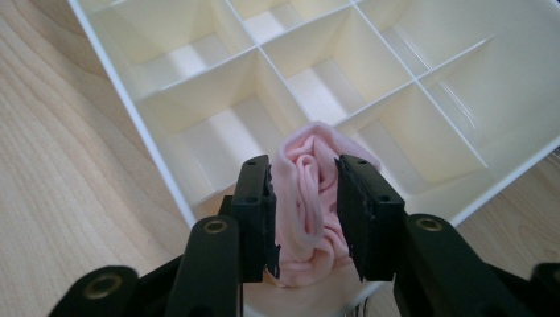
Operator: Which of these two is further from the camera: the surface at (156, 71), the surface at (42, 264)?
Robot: surface at (156, 71)
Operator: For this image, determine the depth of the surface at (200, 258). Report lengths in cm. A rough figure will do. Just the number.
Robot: 6
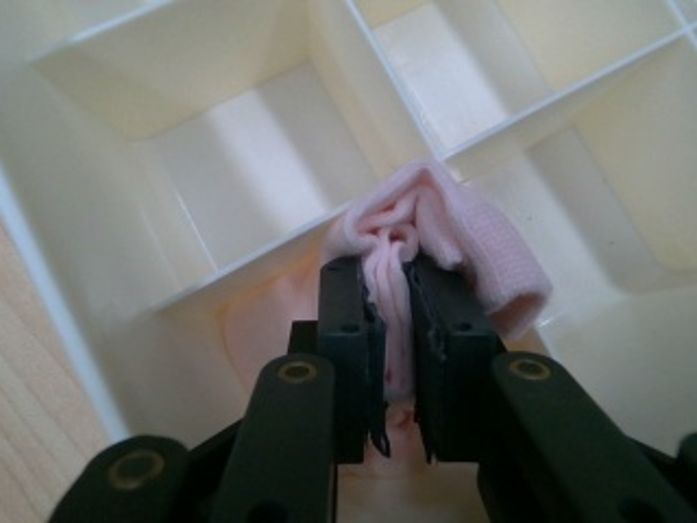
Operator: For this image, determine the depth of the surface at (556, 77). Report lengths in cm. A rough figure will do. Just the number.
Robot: 15
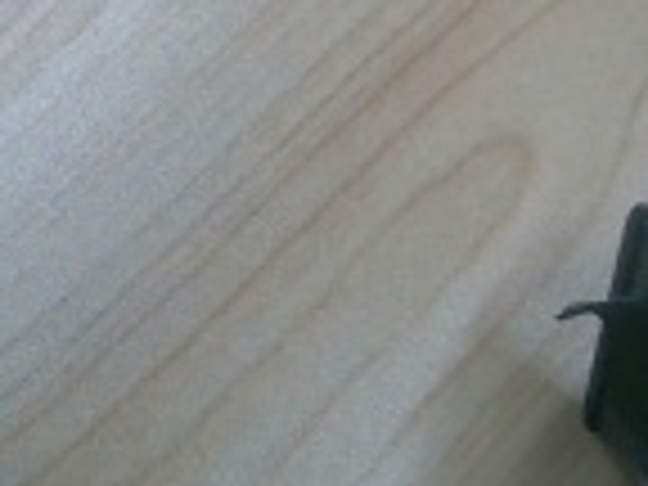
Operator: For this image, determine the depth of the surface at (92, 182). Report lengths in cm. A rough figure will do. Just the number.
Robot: 11
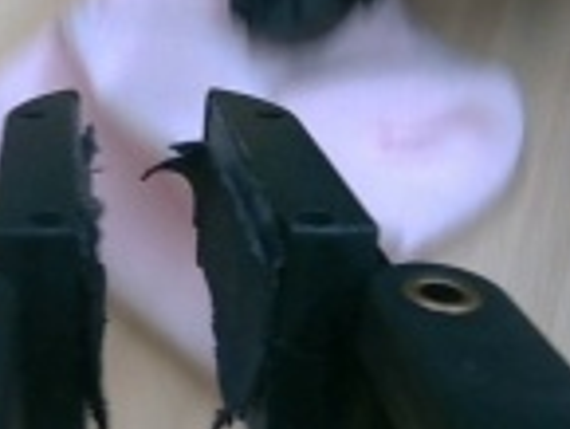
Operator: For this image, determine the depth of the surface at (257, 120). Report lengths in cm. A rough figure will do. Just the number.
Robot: 10
